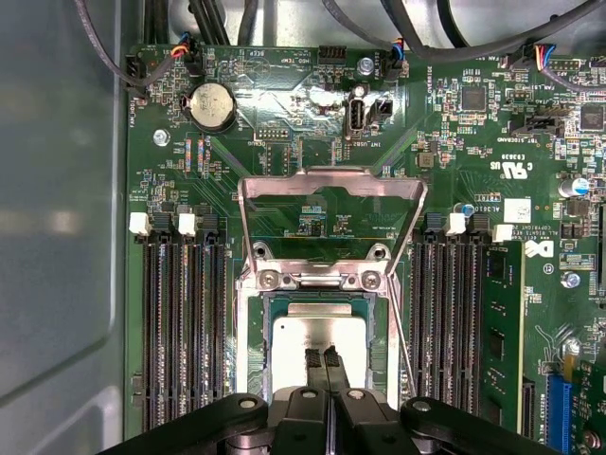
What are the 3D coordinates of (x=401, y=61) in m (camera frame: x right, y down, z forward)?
(0.043, -0.074, 0.159)

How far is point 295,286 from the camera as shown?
0.169 meters

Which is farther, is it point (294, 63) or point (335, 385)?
point (294, 63)

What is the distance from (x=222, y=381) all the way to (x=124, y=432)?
0.053 m

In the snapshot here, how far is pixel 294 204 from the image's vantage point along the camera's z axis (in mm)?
175

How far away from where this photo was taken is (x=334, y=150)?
0.575 ft

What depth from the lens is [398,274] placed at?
175mm

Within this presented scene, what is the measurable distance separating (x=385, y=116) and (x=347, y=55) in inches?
1.35

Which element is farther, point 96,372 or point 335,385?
point 96,372

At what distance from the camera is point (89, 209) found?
14.9cm

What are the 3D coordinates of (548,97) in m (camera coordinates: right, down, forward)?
(0.118, -0.066, 0.177)

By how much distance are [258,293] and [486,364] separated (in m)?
0.108

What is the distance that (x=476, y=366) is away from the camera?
17.3 centimetres

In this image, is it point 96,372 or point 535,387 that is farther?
point 535,387

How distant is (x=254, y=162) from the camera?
0.572ft

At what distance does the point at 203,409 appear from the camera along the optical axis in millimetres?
98

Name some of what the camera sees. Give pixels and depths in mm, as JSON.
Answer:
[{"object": "seated cpu", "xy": [297, 332], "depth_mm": 167}]

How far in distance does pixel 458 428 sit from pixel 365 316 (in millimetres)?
80
